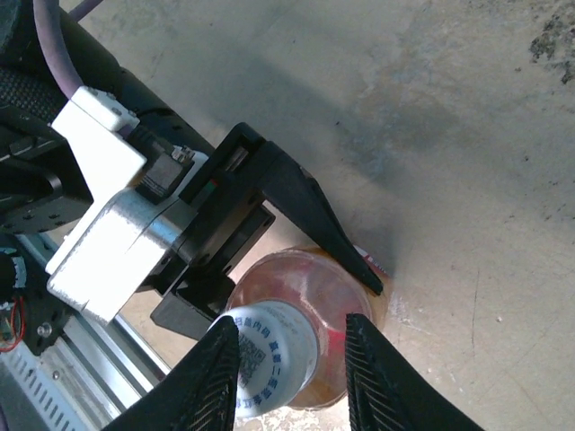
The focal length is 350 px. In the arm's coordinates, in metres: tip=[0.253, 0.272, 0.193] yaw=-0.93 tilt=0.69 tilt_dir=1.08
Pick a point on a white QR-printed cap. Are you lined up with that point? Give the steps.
White QR-printed cap: pixel (278, 338)
Spot straight below the gripper: (302, 327)
Offset right in the picture: about -0.005 m
Offset up in the picture: about -0.003 m
Picture right, in the arm's axes = (cos(yaw), sin(yaw)) = (cos(-0.93), sin(-0.93)) = (0.598, -0.802)
Picture up, in the arm's axes = (-sin(yaw), cos(yaw)) = (0.802, 0.598)
Move = offset right * picture right + offset up * picture up = -0.005 * (0.598, -0.802) + (-0.003) * (0.802, 0.598) = (-0.005, 0.002) m
Target = tip + move = (0.253, 0.272) + (-0.005, 0.002) = (0.248, 0.274) m
Length of the move = sqrt((-0.005)^2 + 0.002^2) = 0.005 m
Lined up (within 0.02 m)? 0.005 < 0.02, so yes
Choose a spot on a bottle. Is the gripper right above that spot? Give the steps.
Bottle: pixel (298, 294)
Spot straight below the gripper: (302, 327)
Offset right in the picture: about -0.014 m
Offset up in the picture: about 0.006 m
Picture right, in the arm's axes = (cos(yaw), sin(yaw)) = (cos(-0.93), sin(-0.93)) = (0.598, -0.802)
Picture up, in the arm's axes = (-sin(yaw), cos(yaw)) = (0.802, 0.598)
Move = offset right * picture right + offset up * picture up = -0.014 * (0.598, -0.802) + 0.006 * (0.802, 0.598) = (-0.004, 0.015) m
Target = tip + move = (0.253, 0.272) + (-0.004, 0.015) = (0.249, 0.287) m
Length of the move = sqrt((-0.004)^2 + 0.015^2) = 0.016 m
Lined up (within 0.02 m)? 0.016 < 0.02, so yes
